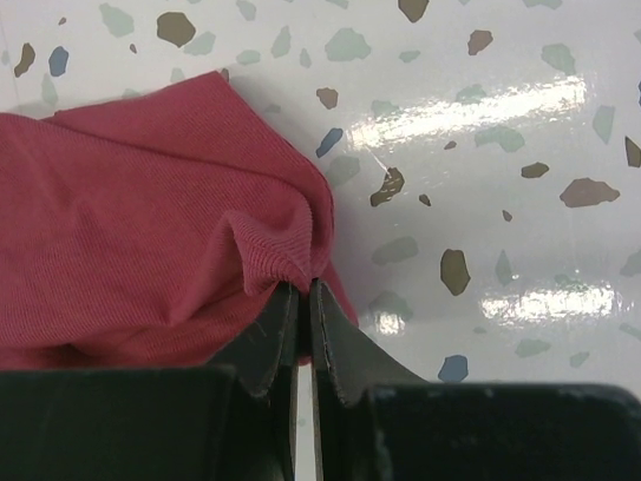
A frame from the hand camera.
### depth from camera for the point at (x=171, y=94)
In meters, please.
0.203 m.

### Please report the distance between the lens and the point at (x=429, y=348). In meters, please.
0.213 m.

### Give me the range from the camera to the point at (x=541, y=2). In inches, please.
7.2 in.

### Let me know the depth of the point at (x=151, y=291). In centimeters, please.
20.8 cm.

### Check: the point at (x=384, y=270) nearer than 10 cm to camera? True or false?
False.

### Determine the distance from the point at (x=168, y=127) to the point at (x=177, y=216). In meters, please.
0.039 m.

